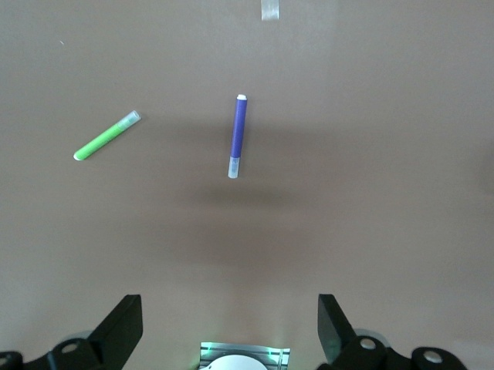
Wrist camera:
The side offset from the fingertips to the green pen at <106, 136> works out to 21.7 centimeters left.
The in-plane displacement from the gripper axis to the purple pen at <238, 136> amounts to 0.8 centimeters left and 11.7 centimeters up.
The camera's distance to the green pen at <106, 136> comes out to 47.4 centimeters.
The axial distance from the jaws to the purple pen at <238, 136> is 31.3 centimeters.
